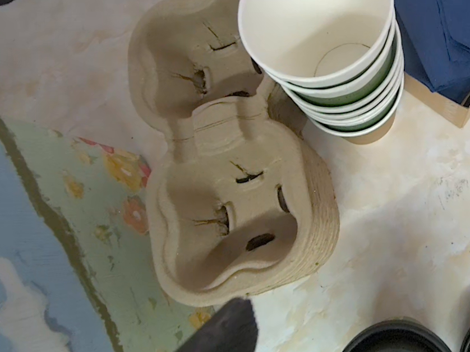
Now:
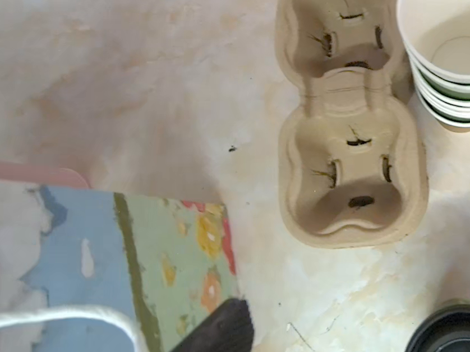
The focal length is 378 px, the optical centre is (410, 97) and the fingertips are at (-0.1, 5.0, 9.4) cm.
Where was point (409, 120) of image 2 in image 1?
[292, 141]
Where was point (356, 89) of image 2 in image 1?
[229, 121]
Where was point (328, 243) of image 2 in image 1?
[218, 297]
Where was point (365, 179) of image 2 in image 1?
[262, 216]
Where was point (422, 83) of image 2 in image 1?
[296, 98]
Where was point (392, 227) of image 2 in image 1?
[286, 260]
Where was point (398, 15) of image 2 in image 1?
[241, 29]
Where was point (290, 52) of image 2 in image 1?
[149, 96]
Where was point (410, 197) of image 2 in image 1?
[302, 222]
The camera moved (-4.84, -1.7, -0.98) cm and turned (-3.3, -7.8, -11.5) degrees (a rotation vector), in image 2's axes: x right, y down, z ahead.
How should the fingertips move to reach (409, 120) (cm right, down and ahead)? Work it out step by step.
In image 1: (292, 141)
Lens distortion: small
Without the rotation = (292, 141) rotated by (3.3, 7.8, 11.5) degrees = (343, 100)
Parallax in x = 343 - 409 = -66 px
Pixels from centre = 343 - 410 = -67 px
Depth = (focal length * move right - pixels from centre * move ahead) / parallax = (378 * (-4.84) - (-67) * (-0.98)) / (-66) = (-1829.52 - 65.66) / (-66) = -1895.18 / (-66) = 28.7 cm
Right of the camera = (x - centre x) * depth / focal length = (409 - 410) * 28.7 / 378 = -0.1 cm
Down from the camera = (y - centre y) * depth / focal length = (120 - 97) * 28.7 / 378 = 1.7 cm
From the fingertips = (right, down, depth) - fingertips = (-0.1, 1.7, 28.7) - (-0.1, 5.0, 9.4) = (0.0, -3.3, 19.3) cm
Between the fingers? no
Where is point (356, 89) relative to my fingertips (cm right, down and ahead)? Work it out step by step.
In image 1: (229, 121)
Lens distortion: small
Without the rotation = (229, 121) rotated by (3.3, 7.8, 11.5) degrees = (289, 69)
Parallax in x = 289 - 356 = -67 px
Pixels from centre = 289 - 410 = -121 px
Depth = (focal length * move right - pixels from centre * move ahead) / parallax = (378 * (-4.84) - (-121) * (-0.98)) / (-67) = (-1829.52 - 118.58) / (-67) = -1948.1 / (-67) = 29.1 cm
Right of the camera = (x - centre x) * depth / focal length = (356 - 410) * 29.1 / 378 = -4.2 cm
Down from the camera = (y - centre y) * depth / focal length = (89 - 97) * 29.1 / 378 = -0.6 cm
From the fingertips = (right, down, depth) - fingertips = (-4.2, -0.6, 29.1) - (-0.1, 5.0, 9.4) = (-4.1, -5.6, 19.7) cm
Between the fingers? no
